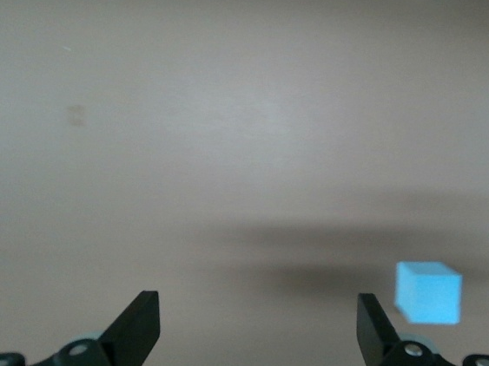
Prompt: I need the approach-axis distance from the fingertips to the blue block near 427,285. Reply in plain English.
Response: The blue block near 427,285 lies ahead of the gripper tips, along the gripper axis, by 233 mm.

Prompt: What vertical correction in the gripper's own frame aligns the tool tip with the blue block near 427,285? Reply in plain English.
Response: The up/down move of the end effector in its own frame that lines it up with the blue block near 427,285 is 96 mm down.

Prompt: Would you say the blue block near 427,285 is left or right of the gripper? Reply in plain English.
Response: With the gripper as reference, the blue block near 427,285 sits to the right.

